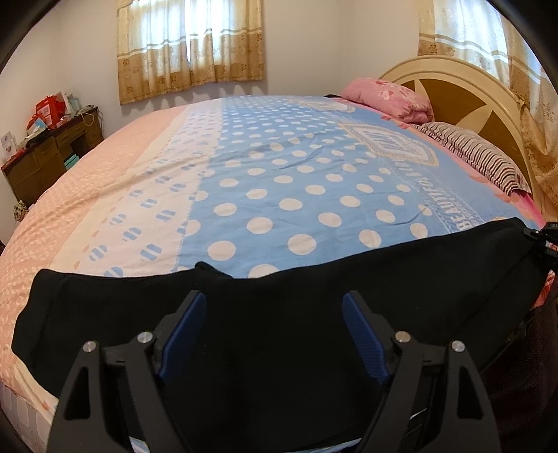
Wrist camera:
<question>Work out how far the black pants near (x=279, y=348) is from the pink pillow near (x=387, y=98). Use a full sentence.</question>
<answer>Taking depth into account, the black pants near (x=279, y=348) and the pink pillow near (x=387, y=98) are 1.279 m apart.</answer>
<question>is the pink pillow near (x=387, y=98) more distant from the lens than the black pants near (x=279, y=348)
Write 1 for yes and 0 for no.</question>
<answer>1</answer>
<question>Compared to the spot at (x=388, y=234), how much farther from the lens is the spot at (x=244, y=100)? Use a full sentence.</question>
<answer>With the spot at (x=388, y=234) set to zero depth, the spot at (x=244, y=100) sits at 0.823 m.</answer>
